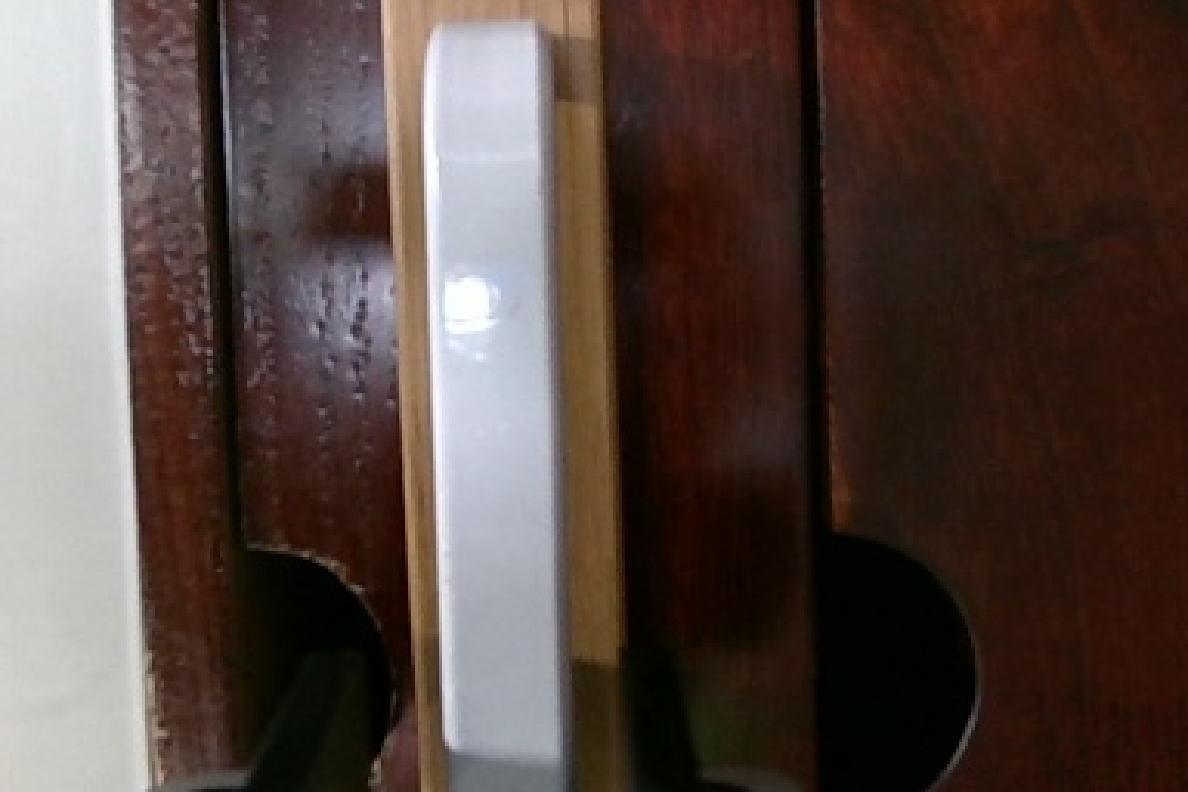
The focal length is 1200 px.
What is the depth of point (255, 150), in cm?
16.4
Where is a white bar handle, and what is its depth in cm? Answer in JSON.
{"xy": [496, 499], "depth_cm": 13.4}
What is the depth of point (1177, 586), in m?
0.164
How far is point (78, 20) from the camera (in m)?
0.164
